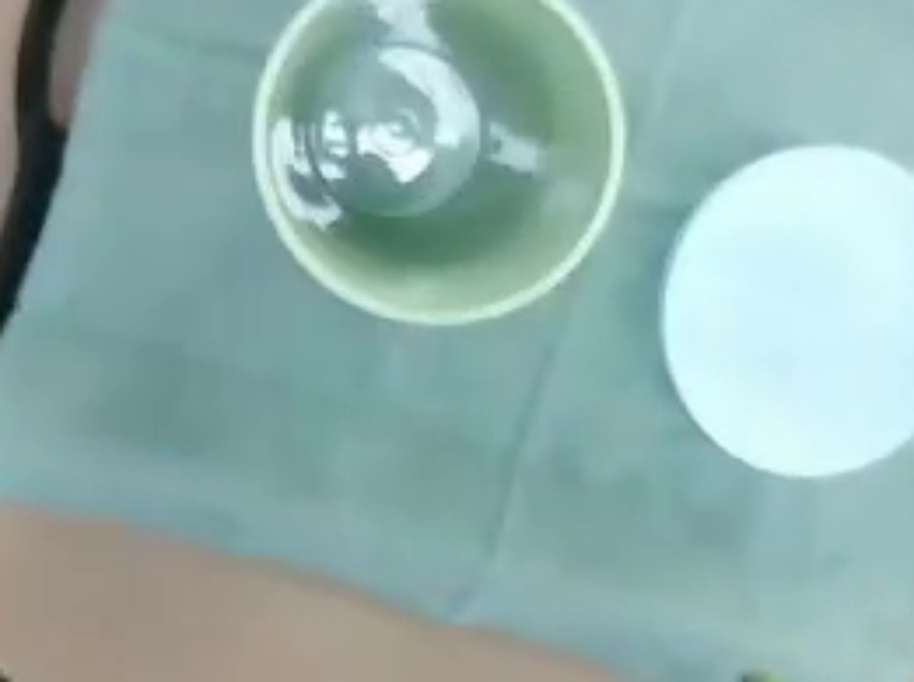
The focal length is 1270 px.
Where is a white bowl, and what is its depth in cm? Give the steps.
Pixel: (821, 267)
Opposite edges: (817, 148), (817, 477)
Size in pixels = 477 − 148 = 329 px
Physical size ≈ 11.5 cm
Distance = focal length × physical size / size in pixels = 1270 × 11.5 / 329 = 44.4 cm
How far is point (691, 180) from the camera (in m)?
0.459
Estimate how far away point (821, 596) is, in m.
0.484
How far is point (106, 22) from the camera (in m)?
0.426
